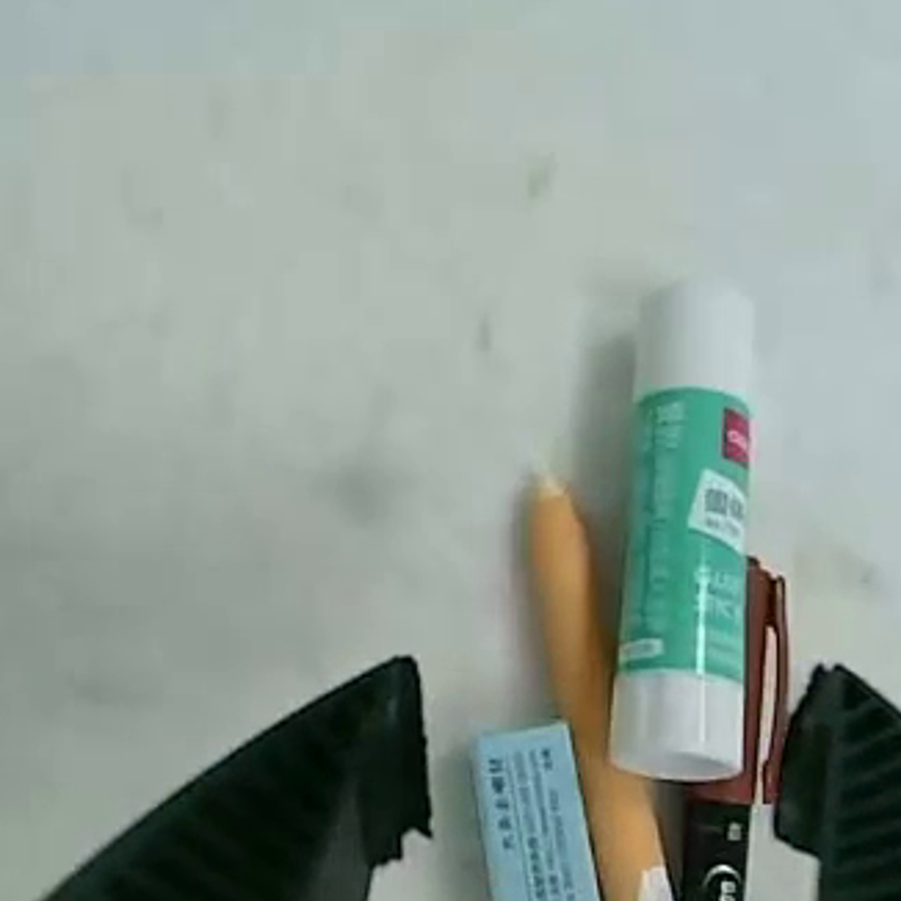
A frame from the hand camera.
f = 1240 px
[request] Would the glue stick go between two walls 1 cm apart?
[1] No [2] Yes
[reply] 1
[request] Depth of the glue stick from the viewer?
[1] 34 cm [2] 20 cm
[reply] 2
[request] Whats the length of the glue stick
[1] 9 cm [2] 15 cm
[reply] 1
